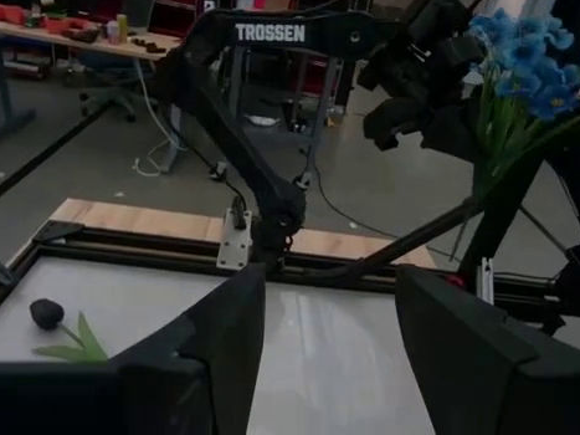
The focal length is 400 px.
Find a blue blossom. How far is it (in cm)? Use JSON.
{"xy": [523, 51], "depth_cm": 35.9}
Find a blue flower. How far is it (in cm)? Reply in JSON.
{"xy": [514, 86], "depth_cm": 37.7}
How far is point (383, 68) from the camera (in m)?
0.52
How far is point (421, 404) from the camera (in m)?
0.54
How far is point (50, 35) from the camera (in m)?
2.40
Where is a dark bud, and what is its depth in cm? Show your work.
Location: (45, 310)
Opposite edges: (29, 306), (59, 321)
Span in pixels = √((59 - 29)² + (321 - 306)²) = 34 px
Physical span ≈ 4.3 cm
Distance from the camera = focal length · physical span / span in pixels = 400 · 4.3 / 34 = 50.6 cm
